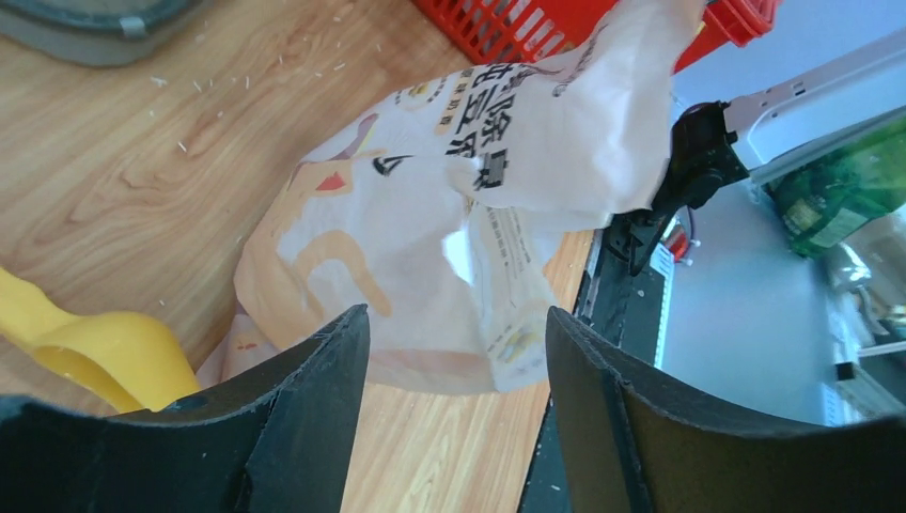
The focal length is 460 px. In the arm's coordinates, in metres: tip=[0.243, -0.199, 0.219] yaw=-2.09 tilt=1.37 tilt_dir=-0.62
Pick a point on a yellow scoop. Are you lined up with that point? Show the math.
Yellow scoop: pixel (114, 352)
Spot straight below the gripper: (394, 355)
Gap right in the image ≈ -0.115 m
Gap up in the image ≈ 0.009 m
Image right, in the arm's axes = (cos(yaw), sin(yaw)) = (cos(-2.09), sin(-2.09)) = (-0.496, -0.868)
Image up, in the arm's axes = (-sin(yaw), cos(yaw)) = (0.868, -0.496)
Move = gap right * image right + gap up * image up = -0.115 * (-0.496, -0.868) + 0.009 * (0.868, -0.496) = (0.065, 0.095) m
New position = tip + move = (0.243, -0.199) + (0.065, 0.095) = (0.308, -0.104) m
Length of the move = sqrt(0.065^2 + 0.095^2) = 0.115 m
Lined up (within 0.02 m)? 0.115 >= 0.02, so no
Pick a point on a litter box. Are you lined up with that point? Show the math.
Litter box: pixel (95, 32)
Spot straight below the gripper: (394, 355)
Gap right in the image ≈ -0.175 m
Gap up in the image ≈ 0.194 m
Image right, in the arm's axes = (cos(yaw), sin(yaw)) = (cos(-2.09), sin(-2.09)) = (-0.496, -0.868)
Image up, in the arm's axes = (-sin(yaw), cos(yaw)) = (0.868, -0.496)
Move = gap right * image right + gap up * image up = -0.175 * (-0.496, -0.868) + 0.194 * (0.868, -0.496) = (0.255, 0.056) m
New position = tip + move = (0.243, -0.199) + (0.255, 0.056) = (0.498, -0.143) m
Length of the move = sqrt(0.255^2 + 0.056^2) = 0.261 m
Lined up (within 0.02 m)? 0.261 >= 0.02, so no
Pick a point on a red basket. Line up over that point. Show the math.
Red basket: pixel (504, 31)
Spot straight below the gripper: (394, 355)
Gap right in the image ≈ 0.125 m
Gap up in the image ≈ 0.381 m
Image right, in the arm's axes = (cos(yaw), sin(yaw)) = (cos(-2.09), sin(-2.09)) = (-0.496, -0.868)
Image up, in the arm's axes = (-sin(yaw), cos(yaw)) = (0.868, -0.496)
Move = gap right * image right + gap up * image up = 0.125 * (-0.496, -0.868) + 0.381 * (0.868, -0.496) = (0.269, -0.297) m
New position = tip + move = (0.243, -0.199) + (0.269, -0.297) = (0.512, -0.496) m
Length of the move = sqrt(0.269^2 + (-0.297)^2) = 0.401 m
Already lined up (within 0.02 m)? 0.401 >= 0.02, so no
